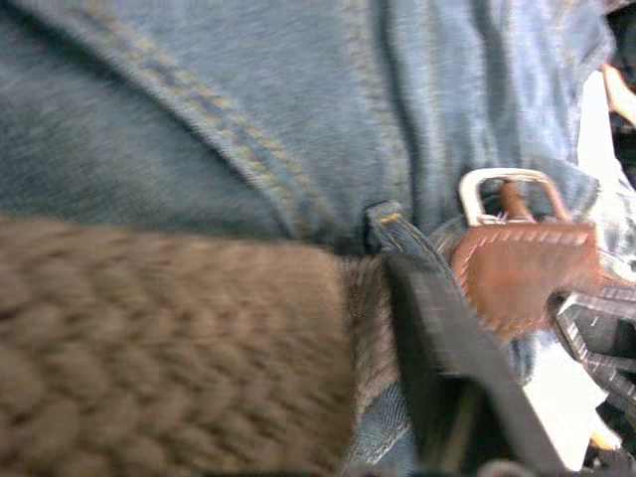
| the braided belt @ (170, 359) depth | 0.058m |
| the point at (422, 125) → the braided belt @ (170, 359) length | 0.114m |
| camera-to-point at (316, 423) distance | 0.067m |
